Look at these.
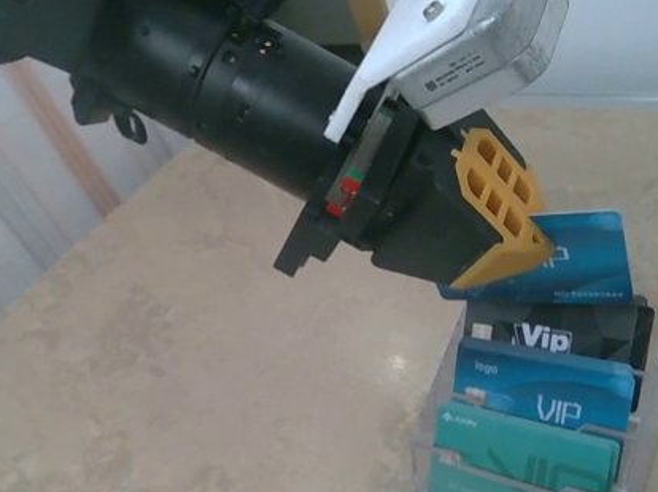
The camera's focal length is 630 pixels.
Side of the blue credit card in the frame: right.
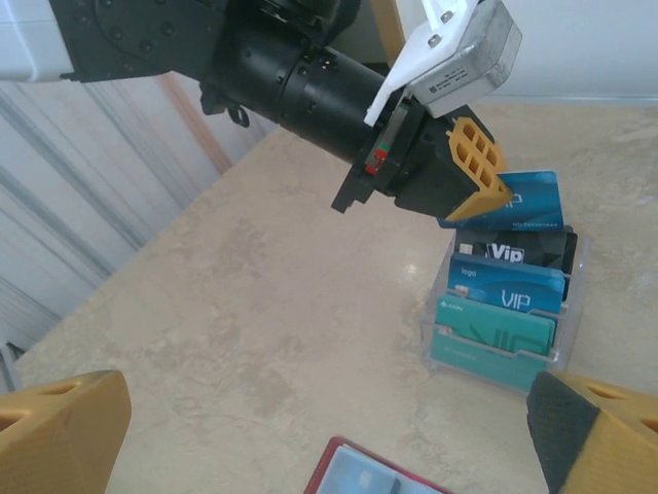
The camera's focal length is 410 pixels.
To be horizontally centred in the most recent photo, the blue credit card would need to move left.
